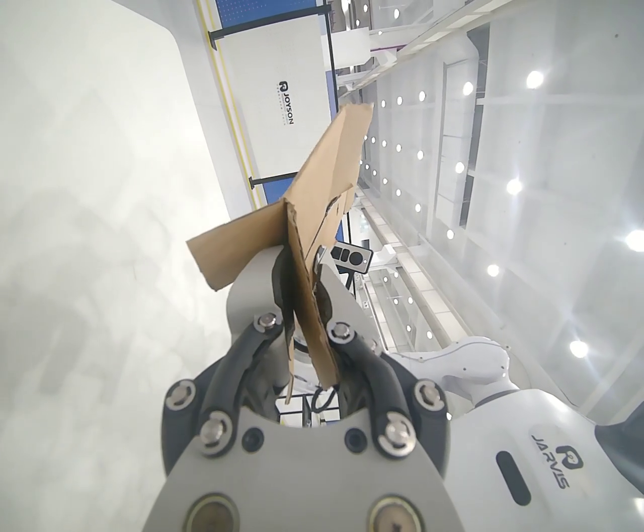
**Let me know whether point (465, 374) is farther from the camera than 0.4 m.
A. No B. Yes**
B. Yes

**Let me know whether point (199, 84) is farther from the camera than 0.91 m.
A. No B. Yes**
B. Yes

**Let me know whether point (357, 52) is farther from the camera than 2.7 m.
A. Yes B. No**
A. Yes

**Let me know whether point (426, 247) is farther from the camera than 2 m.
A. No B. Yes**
B. Yes

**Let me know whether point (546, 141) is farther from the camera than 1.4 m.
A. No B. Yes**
B. Yes

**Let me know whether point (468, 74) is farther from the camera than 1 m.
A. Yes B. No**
A. Yes

